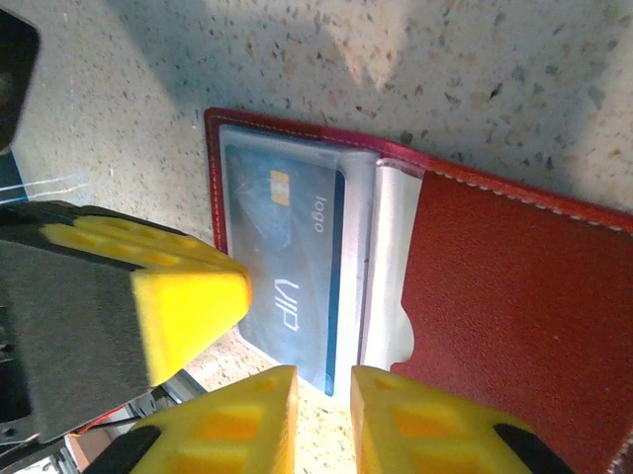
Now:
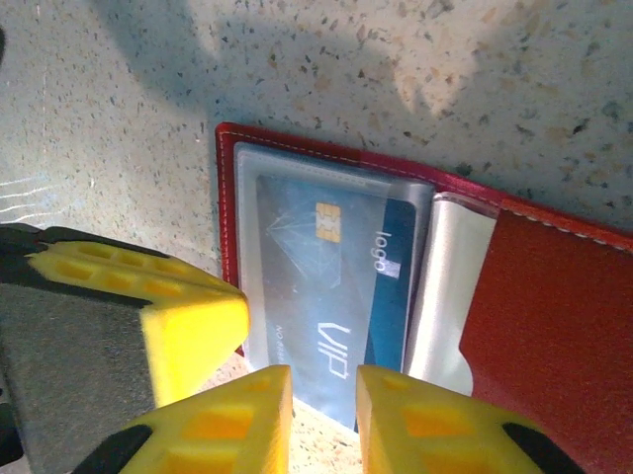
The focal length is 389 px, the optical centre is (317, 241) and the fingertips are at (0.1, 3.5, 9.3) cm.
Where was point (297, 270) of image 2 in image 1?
[257, 231]
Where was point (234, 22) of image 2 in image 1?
[218, 16]
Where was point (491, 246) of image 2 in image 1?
[419, 204]
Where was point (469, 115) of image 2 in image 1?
[406, 87]
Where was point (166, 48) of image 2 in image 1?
[166, 44]
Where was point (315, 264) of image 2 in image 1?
[271, 225]
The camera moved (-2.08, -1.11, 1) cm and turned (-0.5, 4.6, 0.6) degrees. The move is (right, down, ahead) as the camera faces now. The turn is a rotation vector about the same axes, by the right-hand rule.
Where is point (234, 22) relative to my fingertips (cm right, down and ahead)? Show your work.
In image 1: (218, 16)
Lens distortion: small
Without the rotation = (218, 16) rotated by (0.5, -4.6, -0.6) degrees = (181, 7)
Disparity in x = 181 - 234 = -53 px
Pixels from centre = 181 - 317 = -136 px
Depth = (focal length · move right - pixels from centre · move ahead) / disparity = (389 · (-2.08) - (-136) · 1) / (-53) = (-809.12 - (-136)) / (-53) = -673.12 / (-53) = 12.7 cm
Right of the camera = (x - centre x) · depth / focal length = (234 - 317) · 12.7 / 389 = -2.7 cm
Down from the camera = (y - centre y) · depth / focal length = (22 - 241) · 12.7 / 389 = -7.1 cm
Offset = (right, down, depth) - fingertips = (-2.7, -7.1, 12.7) - (0.1, 3.5, 9.3) = (-2.8, -10.6, 3.4) cm
Is that point where the fingertips would close? no
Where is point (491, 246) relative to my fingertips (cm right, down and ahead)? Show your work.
In image 1: (419, 204)
Lens distortion: small
Without the rotation = (419, 204) rotated by (0.5, -4.6, -0.6) degrees = (386, 200)
Disparity in x = 386 - 491 = -105 px
Pixels from centre = 386 - 317 = 69 px
Depth = (focal length · move right - pixels from centre · move ahead) / disparity = (389 · (-2.08) - 69 · 1) / (-105) = (-809.12 - 69) / (-105) = -878.12 / (-105) = 8.4 cm
Right of the camera = (x - centre x) · depth / focal length = (491 - 317) · 8.4 / 389 = 3.8 cm
Down from the camera = (y - centre y) · depth / focal length = (246 - 241) · 8.4 / 389 = 0.1 cm
Offset = (right, down, depth) - fingertips = (3.8, 0.1, 8.4) - (0.1, 3.5, 9.3) = (3.7, -3.4, -0.9) cm
Is that point where the fingertips would close? no
